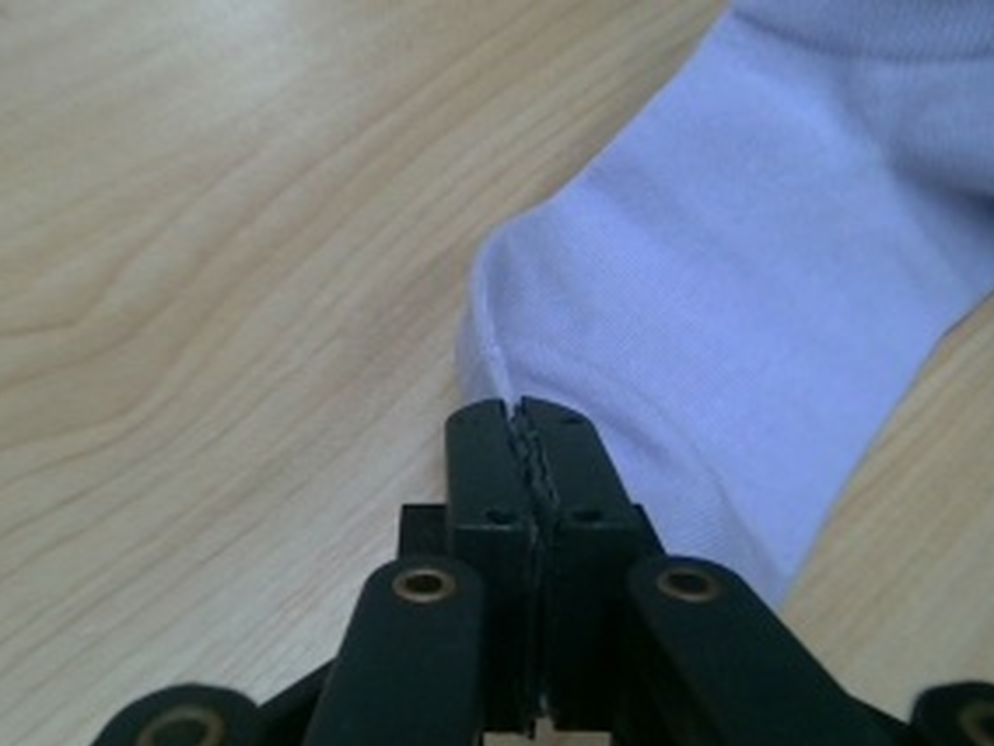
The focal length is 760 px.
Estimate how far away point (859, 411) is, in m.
0.152
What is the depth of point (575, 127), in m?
0.187
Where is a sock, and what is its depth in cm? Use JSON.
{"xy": [873, 148], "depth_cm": 17.3}
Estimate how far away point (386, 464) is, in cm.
14.5
